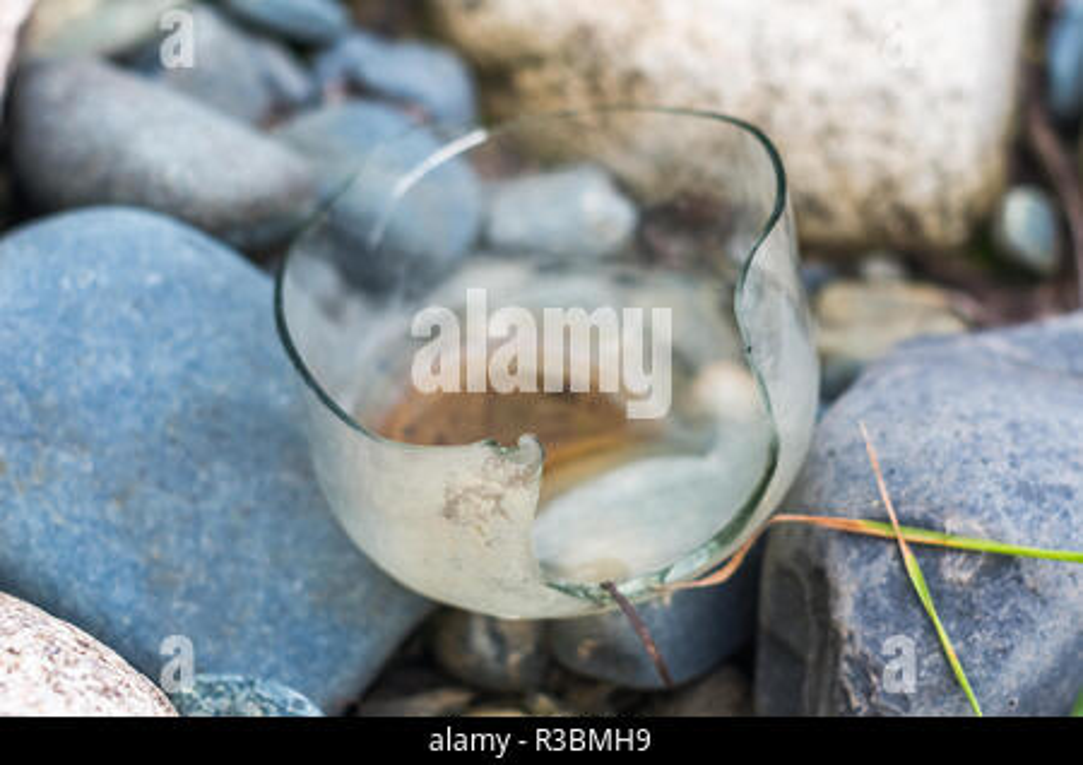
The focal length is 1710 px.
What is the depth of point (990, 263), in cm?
39.9
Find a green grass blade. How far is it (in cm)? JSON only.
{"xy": [918, 578], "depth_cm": 26.3}
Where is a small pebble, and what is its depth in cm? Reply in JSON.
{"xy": [403, 75], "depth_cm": 40.8}
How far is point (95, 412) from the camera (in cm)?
28.6
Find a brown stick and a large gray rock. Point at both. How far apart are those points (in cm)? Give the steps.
Brown stick: pixel (641, 633), depth ≈ 26.8 cm
Large gray rock: pixel (150, 152), depth ≈ 33.7 cm
Gap across the image ≈ 12.5 cm
Depth gap = 33.7 - 26.8 = 6.9 cm
Total distance = √(gap across the image² + depth gap²) = √(12.5² + 6.9²) = 14.3 cm
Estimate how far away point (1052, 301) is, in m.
0.387
